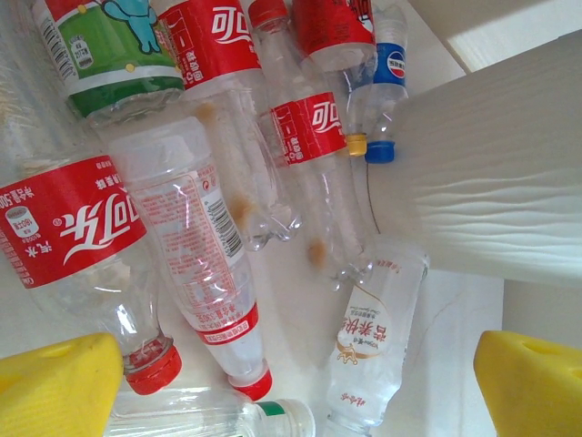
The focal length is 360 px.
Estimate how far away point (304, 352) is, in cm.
33.3
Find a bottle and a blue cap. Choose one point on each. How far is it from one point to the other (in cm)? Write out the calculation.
Bottle: pixel (304, 106), depth ≈ 27.1 cm
Blue cap: pixel (380, 152), depth ≈ 36.3 cm
Difference across the image ≈ 8.3 cm
Depth difference = 36.3 − 27.1 = 9.2 cm
Straight-line distance = √(difference across the image² + depth difference²) = √(8.3² + 9.2²) = 12.4 cm
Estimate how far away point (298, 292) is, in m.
0.330
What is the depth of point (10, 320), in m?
0.191
